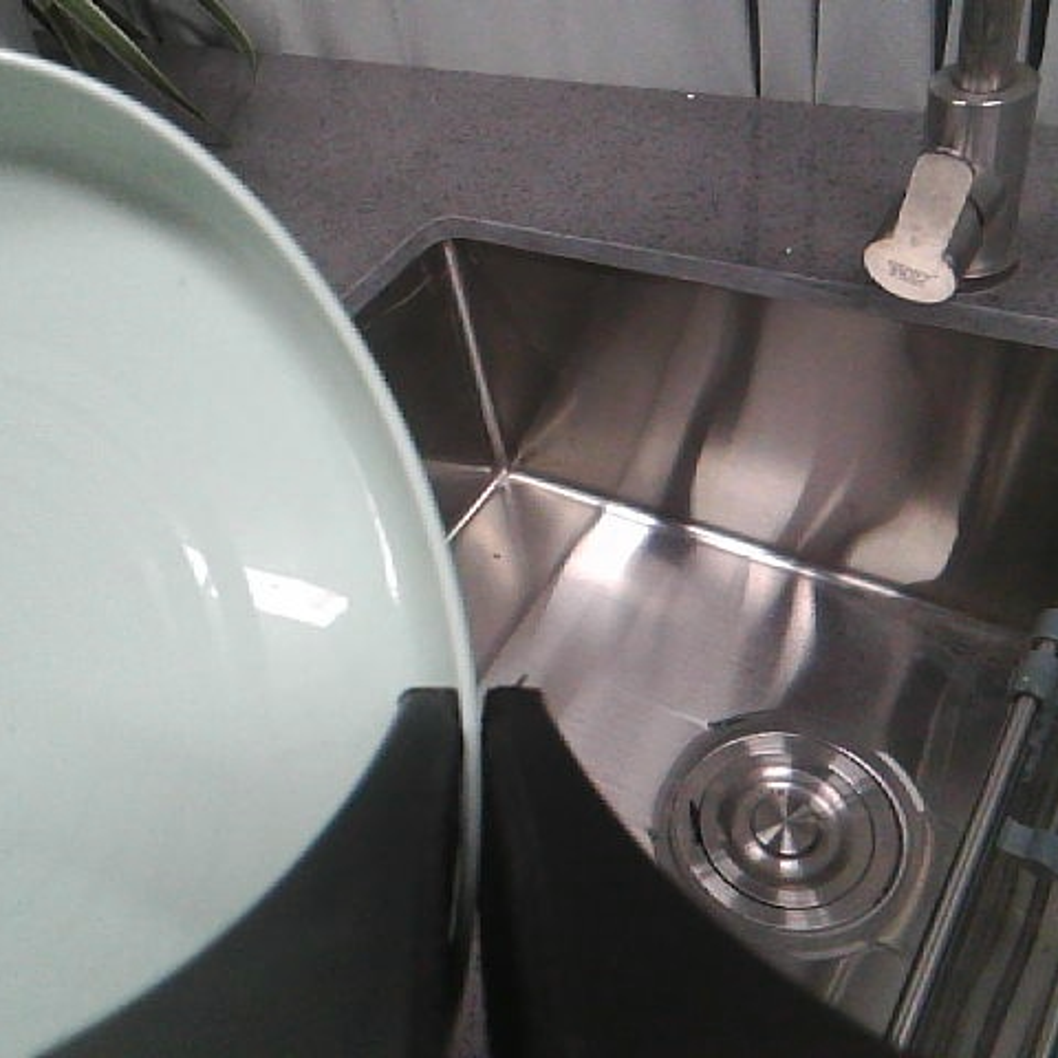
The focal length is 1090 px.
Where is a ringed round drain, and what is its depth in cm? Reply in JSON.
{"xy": [781, 827], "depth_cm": 56.5}
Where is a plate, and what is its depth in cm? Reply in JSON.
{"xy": [115, 589], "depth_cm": 15.1}
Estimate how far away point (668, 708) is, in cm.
62.6
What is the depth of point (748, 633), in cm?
64.9
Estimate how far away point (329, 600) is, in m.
0.145
